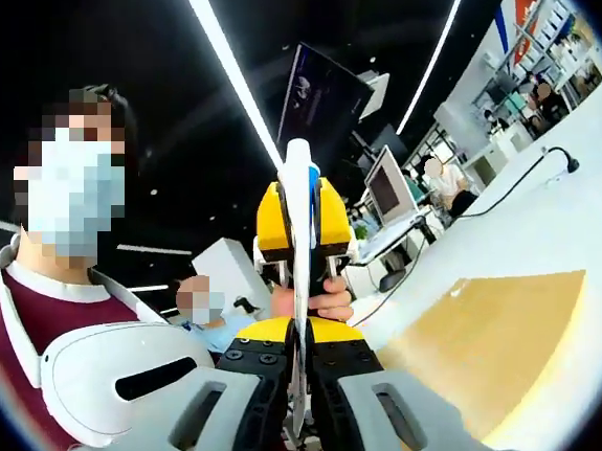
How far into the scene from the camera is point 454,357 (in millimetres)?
133

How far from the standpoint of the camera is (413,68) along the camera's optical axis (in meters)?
3.034

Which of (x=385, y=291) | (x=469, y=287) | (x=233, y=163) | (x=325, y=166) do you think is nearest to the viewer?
(x=469, y=287)

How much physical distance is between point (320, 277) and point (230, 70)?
2.057 meters

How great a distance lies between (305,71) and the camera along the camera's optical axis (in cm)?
69.1

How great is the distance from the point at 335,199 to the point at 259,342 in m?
0.081

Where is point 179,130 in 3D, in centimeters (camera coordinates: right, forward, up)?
(-145.1, 216.9, 112.6)

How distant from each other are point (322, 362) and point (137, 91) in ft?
8.314

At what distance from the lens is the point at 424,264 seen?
545mm

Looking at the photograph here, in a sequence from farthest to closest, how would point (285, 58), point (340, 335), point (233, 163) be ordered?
point (233, 163) > point (285, 58) > point (340, 335)

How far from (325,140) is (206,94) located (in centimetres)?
195.5

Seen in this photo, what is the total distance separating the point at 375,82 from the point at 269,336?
11.808 feet

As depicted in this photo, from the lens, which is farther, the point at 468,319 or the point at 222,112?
the point at 222,112

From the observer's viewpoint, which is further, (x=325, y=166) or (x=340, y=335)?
(x=325, y=166)

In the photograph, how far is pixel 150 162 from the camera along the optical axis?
225.8 cm

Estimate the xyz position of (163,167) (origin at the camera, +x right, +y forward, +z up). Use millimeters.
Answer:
(-1828, 2462, 755)

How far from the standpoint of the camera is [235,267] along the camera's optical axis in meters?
4.098

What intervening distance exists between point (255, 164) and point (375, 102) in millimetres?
2334

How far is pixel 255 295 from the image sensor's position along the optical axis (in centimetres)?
398.8

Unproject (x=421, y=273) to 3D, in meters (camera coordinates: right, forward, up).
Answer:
(0.308, 0.497, -0.125)

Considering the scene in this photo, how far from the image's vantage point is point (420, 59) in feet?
9.325

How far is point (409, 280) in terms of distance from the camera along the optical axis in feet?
1.672

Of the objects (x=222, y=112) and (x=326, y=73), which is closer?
(x=326, y=73)
